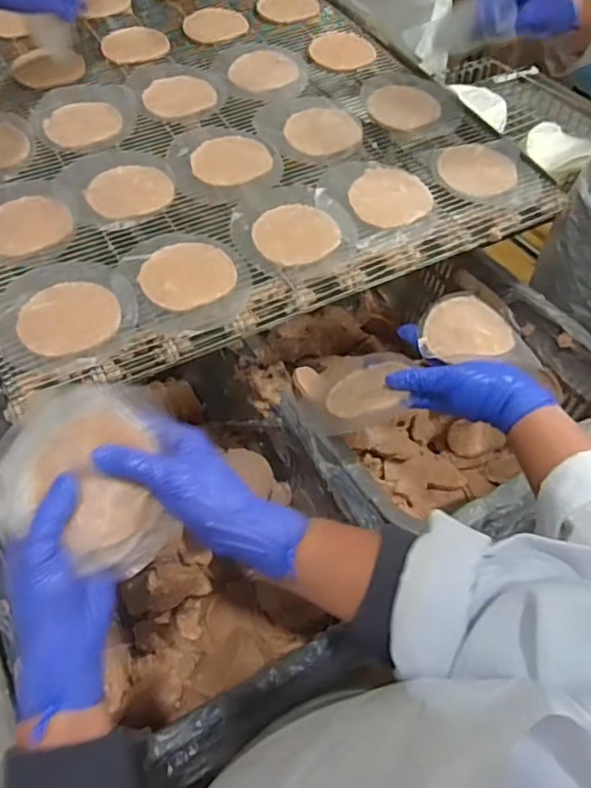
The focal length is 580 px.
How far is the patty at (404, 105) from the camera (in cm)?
68.6
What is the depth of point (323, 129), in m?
0.659
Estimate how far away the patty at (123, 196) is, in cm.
60.4
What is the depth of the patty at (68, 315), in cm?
50.8
